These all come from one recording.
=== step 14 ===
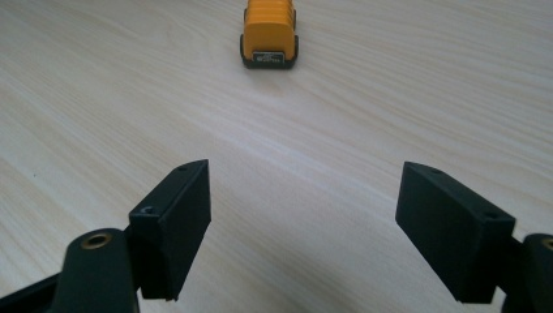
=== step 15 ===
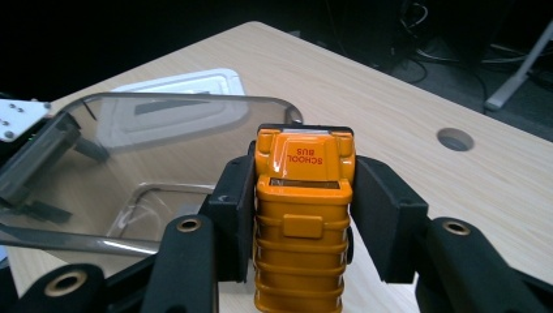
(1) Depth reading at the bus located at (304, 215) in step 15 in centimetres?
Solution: 8.8 cm
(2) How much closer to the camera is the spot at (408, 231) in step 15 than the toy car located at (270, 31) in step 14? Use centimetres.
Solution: 10.9 cm
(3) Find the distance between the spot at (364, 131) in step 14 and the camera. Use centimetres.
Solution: 17.4 cm
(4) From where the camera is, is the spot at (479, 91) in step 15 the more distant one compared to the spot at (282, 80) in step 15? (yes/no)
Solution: yes
